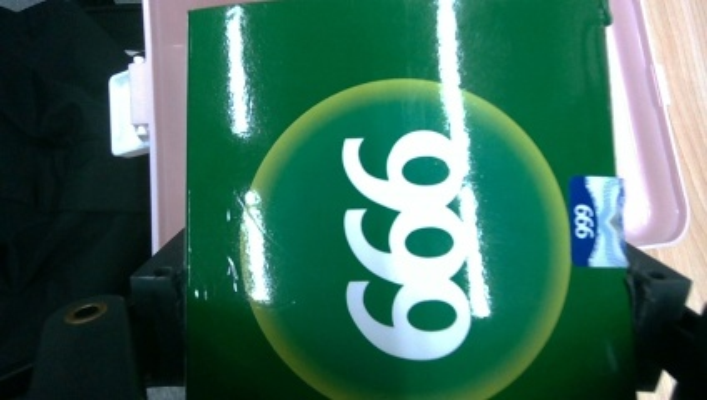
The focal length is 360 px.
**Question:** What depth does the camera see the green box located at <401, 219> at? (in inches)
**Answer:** 2.5

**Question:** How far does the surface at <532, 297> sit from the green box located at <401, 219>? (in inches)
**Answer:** 1.1

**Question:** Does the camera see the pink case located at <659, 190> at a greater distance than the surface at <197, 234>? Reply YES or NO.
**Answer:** YES

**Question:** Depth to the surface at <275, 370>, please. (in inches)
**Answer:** 2.5

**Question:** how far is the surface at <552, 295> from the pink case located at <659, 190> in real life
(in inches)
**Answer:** 10.2

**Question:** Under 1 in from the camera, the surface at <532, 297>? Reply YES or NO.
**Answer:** NO

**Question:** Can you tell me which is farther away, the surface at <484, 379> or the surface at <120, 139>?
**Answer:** surface at <120, 139>

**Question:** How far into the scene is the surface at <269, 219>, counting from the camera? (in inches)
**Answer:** 2.6

